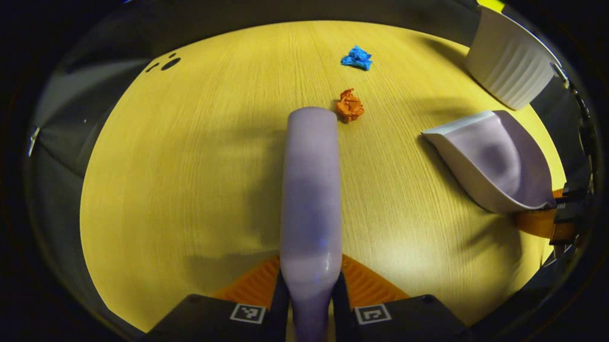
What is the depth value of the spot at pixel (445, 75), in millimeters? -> 243 mm.
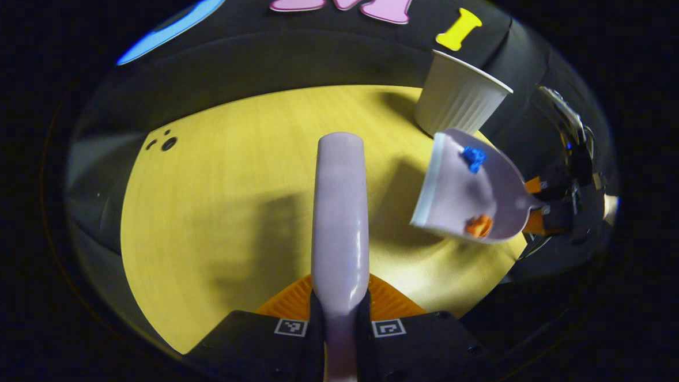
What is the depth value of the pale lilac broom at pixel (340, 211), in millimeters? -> 116 mm.
